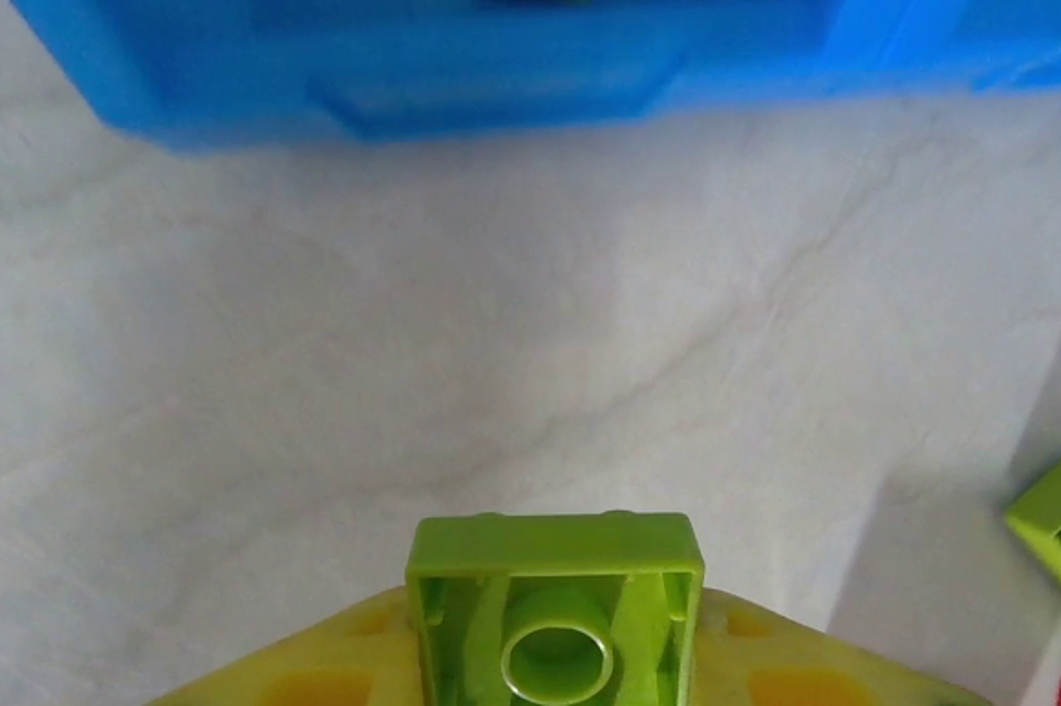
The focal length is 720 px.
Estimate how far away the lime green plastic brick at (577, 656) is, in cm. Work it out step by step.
True span ≈ 2.8 cm
Edge pixels: (423, 656), (690, 656)
Apparent span = 690 - 423 = 267 px
Depth = focal length × true span / apparent span = 720 × 2.8 / 267 = 7.6 cm
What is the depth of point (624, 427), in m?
0.20
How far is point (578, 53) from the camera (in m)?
0.14
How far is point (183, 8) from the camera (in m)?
0.15
